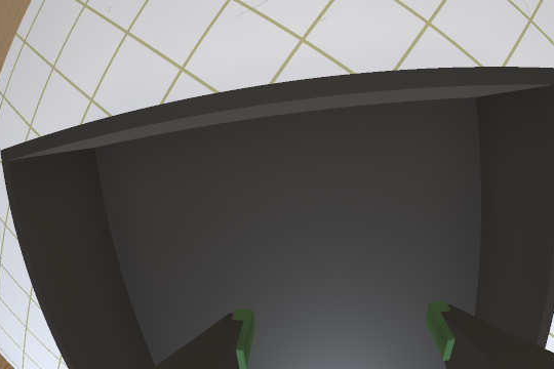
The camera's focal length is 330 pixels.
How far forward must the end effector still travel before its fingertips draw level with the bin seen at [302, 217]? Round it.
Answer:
10 centimeters.
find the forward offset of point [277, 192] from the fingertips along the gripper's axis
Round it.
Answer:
10 centimeters.
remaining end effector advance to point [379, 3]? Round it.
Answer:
10 centimeters.
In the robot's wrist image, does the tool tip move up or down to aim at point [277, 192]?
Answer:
Up.
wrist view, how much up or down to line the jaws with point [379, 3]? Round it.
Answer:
13 centimeters up.
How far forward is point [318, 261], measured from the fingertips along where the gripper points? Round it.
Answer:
9 centimeters.
